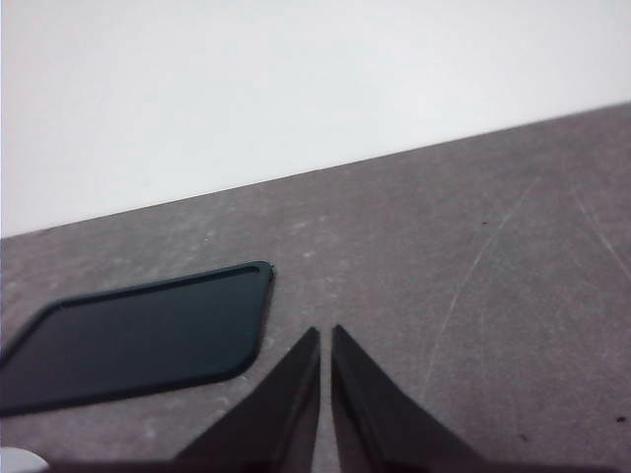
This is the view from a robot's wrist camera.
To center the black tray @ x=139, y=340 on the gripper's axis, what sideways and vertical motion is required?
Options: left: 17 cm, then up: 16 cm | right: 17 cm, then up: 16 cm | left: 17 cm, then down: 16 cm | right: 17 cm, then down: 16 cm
left: 17 cm, then down: 16 cm
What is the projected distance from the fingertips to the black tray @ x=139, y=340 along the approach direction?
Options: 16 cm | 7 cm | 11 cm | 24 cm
24 cm
